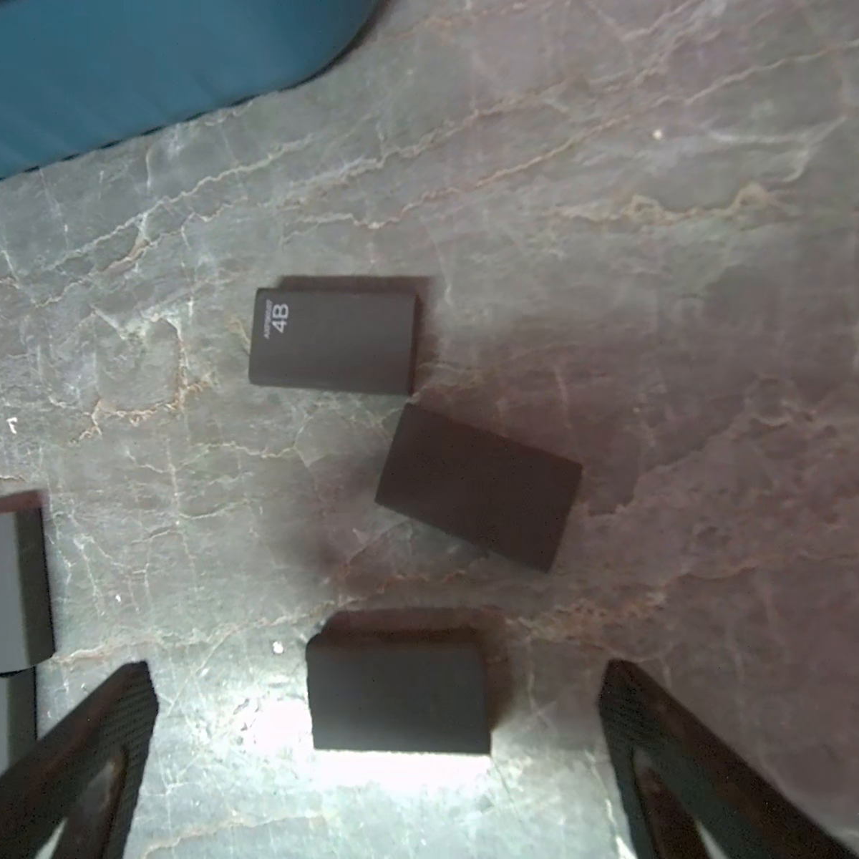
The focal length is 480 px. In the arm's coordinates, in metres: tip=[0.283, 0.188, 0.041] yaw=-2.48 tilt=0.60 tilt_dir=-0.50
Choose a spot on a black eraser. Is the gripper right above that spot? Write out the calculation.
Black eraser: pixel (396, 691)
Where the gripper would land: (404, 652)
Offset right in the image ~ -0.002 m
Offset up in the image ~ -0.009 m
Image right, in the arm's axes = (cos(yaw), sin(yaw)) = (cos(-2.48), sin(-2.48)) = (-0.789, -0.614)
Image up, in the arm's axes = (-sin(yaw), cos(yaw)) = (0.614, -0.789)
Move = offset right * image right + offset up * image up = -0.002 * (-0.789, -0.614) + (-0.009) * (0.614, -0.789) = (-0.004, 0.008) m
Target = tip + move = (0.283, 0.188) + (-0.004, 0.008) = (0.279, 0.196) m
Distance to move = sqrt((-0.004)**2 + 0.008**2) = 0.009 m
Lined up (within 0.02 m)? 0.009 < 0.02, so yes
